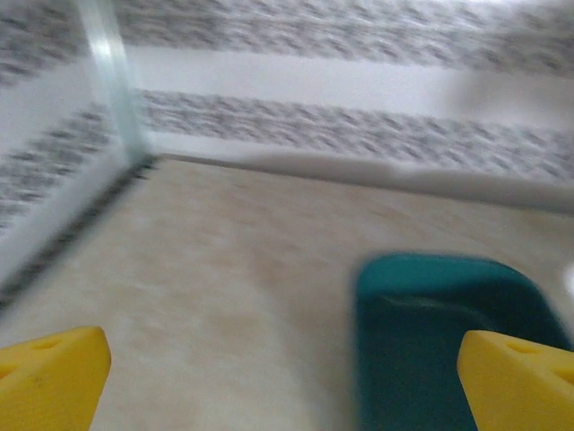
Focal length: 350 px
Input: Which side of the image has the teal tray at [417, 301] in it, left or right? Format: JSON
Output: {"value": "right"}
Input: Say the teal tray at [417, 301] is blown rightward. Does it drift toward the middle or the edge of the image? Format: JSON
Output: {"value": "the edge"}
